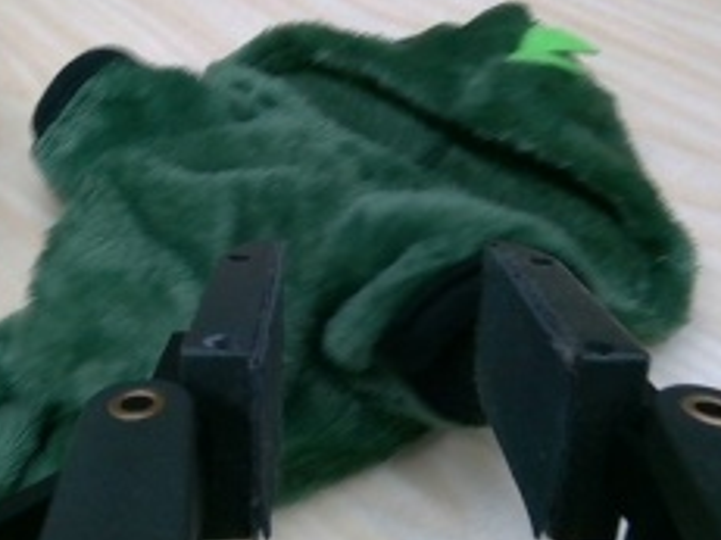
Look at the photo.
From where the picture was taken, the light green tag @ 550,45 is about 19.8 cm away.
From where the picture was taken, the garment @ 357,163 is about 17.7 cm away.
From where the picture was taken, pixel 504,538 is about 16.6 cm away.
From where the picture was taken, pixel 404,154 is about 19.5 cm away.
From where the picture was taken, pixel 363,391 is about 16.0 cm away.
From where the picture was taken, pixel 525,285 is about 8.9 cm away.
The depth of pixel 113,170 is 17.4 cm.
